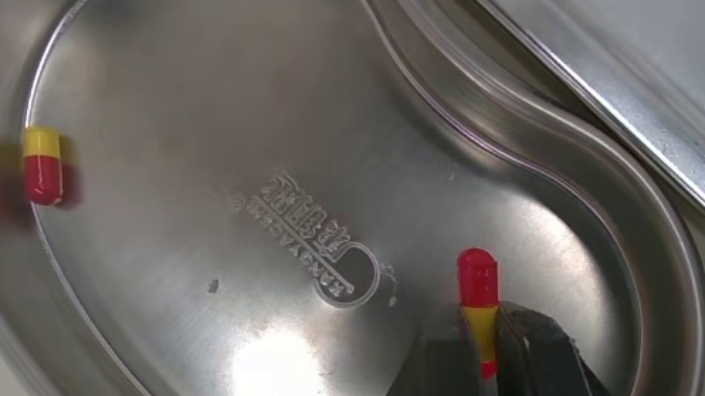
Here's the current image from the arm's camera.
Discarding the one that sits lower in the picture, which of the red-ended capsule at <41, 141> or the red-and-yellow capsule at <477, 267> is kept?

the red-ended capsule

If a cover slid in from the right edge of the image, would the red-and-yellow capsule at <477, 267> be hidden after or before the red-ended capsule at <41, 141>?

before

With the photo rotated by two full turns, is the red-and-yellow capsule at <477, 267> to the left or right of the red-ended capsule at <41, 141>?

right

